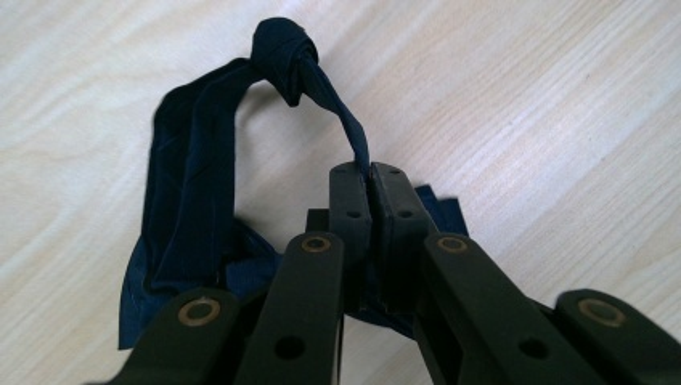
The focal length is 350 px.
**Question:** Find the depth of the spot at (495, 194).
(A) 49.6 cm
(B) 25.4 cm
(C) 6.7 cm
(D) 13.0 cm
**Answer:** (D)

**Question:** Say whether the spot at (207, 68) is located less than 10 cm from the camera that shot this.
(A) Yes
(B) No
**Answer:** (B)

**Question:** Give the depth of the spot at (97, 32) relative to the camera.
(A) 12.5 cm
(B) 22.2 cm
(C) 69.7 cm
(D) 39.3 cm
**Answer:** (A)

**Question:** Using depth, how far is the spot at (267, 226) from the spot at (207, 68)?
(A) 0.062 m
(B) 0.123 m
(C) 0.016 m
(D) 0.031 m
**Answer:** (A)

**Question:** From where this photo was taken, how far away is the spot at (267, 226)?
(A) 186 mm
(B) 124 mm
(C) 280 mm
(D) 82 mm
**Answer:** (B)

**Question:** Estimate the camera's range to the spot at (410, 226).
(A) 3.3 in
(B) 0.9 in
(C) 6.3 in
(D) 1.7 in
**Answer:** (A)

